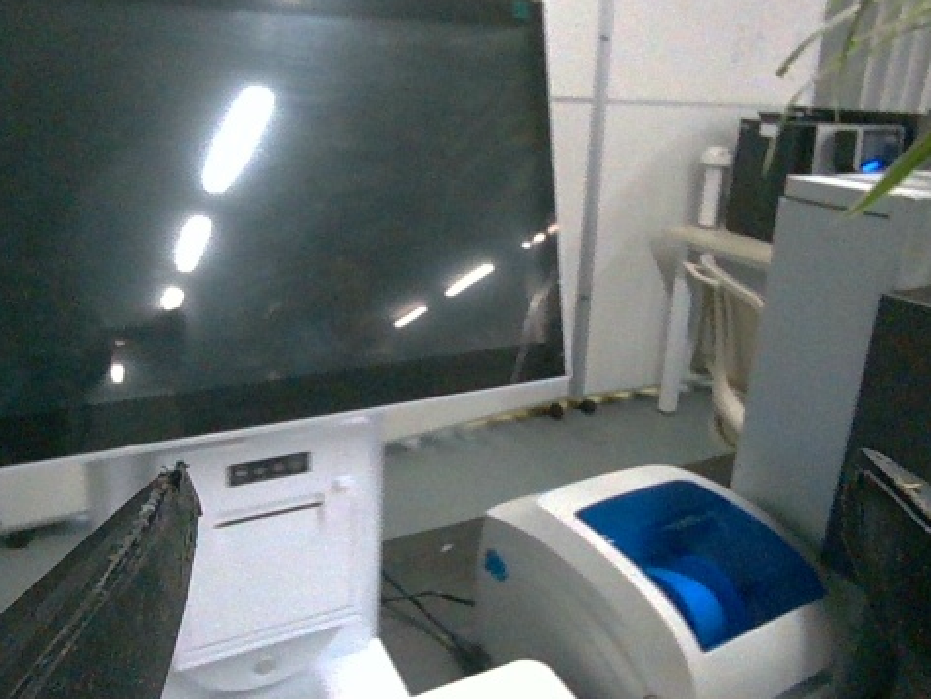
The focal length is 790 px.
Input: Is the big dark monitor @ (292, 185) to the gripper's left or to its right?
Output: Left.
Input: Determine if the end effector, advanced 710 millimetres along its pointing direction, would still be short of the big dark monitor @ (292, 185).
Output: No.
